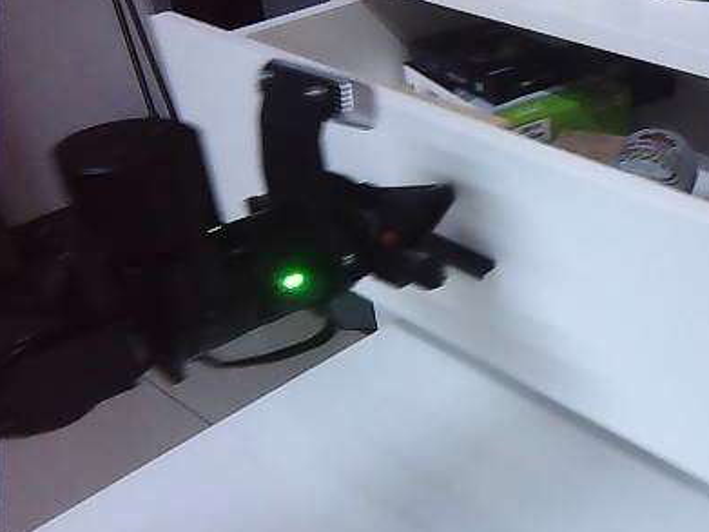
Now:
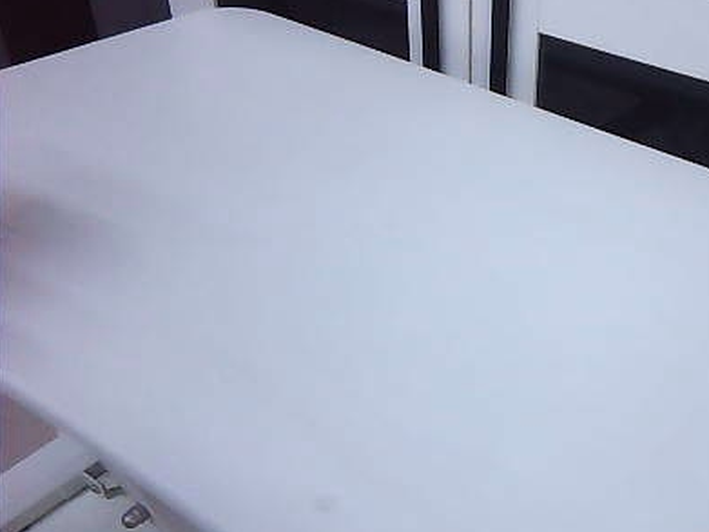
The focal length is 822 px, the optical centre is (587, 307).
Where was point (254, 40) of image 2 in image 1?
[445, 369]
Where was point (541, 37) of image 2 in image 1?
out of view
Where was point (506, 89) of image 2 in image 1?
hidden
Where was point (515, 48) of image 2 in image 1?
hidden
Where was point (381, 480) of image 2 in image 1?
out of view
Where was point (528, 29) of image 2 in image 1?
out of view
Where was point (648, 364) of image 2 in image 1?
out of view
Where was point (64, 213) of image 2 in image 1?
out of view
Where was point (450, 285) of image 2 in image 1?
out of view
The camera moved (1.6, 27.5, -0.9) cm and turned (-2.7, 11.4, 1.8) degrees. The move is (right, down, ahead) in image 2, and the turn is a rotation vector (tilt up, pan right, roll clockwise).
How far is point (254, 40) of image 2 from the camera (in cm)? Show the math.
Same point in image 1: (445, 369)
Lens distortion: small
Without the rotation = (445, 369) rotated by (2.7, -11.4, -1.8) degrees = (270, 340)
Shift in y = 340 − 40 = 300 px
Pixels from centre = 340 − 307 = 33 px
Depth = (focal length × move down − pixels from centre × move ahead) ÷ shift = (822 × 27.5 − 33 × (-0.9)) ÷ 300 = (22605 − (-29.7)) ÷ 300 = 22634.7 ÷ 300 = 75.4 cm
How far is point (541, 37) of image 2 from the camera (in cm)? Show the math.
Same point in image 1: out of view, so can't triangulate
Depth ≈ 72.8 cm
